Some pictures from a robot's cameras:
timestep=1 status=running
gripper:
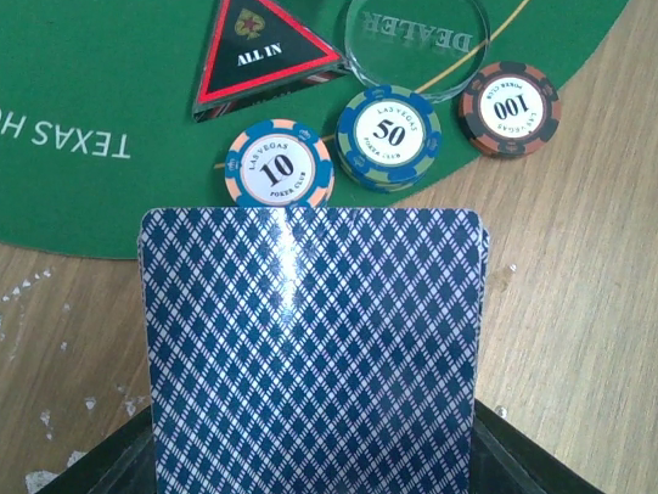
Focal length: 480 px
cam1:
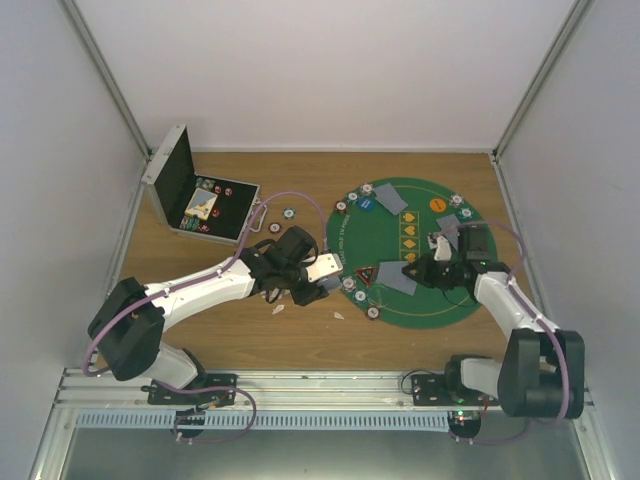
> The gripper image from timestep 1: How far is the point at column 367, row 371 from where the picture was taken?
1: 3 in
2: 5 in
1
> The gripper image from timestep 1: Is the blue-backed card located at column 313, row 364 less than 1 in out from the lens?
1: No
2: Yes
1
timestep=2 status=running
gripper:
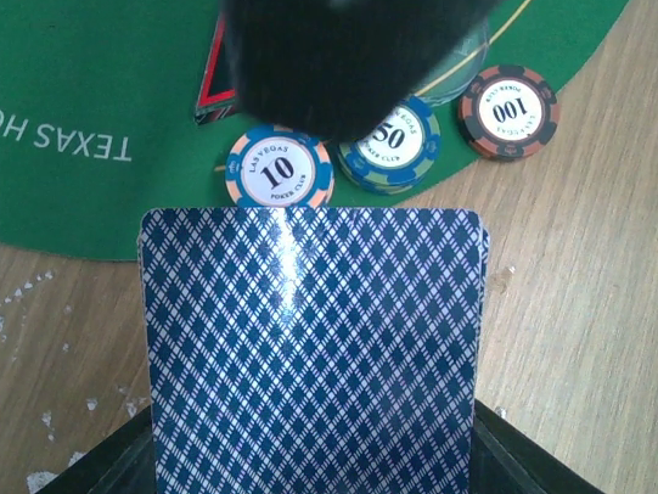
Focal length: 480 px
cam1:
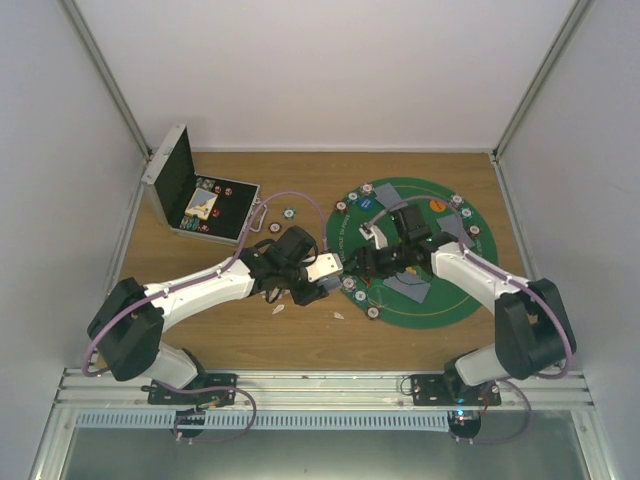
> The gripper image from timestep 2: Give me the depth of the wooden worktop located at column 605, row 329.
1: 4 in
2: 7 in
2
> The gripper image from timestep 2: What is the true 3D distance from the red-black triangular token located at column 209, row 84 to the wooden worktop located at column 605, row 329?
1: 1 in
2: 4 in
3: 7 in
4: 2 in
3
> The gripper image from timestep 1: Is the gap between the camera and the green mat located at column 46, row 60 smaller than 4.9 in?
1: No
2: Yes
1
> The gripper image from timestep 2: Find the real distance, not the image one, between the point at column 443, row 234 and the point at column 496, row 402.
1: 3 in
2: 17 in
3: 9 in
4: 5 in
4
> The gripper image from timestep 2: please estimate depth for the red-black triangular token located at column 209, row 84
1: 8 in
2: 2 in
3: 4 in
1
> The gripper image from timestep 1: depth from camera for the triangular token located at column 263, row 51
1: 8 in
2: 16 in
1
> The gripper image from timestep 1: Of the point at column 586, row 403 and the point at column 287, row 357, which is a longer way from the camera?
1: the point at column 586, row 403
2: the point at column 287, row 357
1
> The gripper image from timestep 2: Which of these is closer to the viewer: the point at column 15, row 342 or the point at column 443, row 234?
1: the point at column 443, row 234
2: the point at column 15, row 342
1
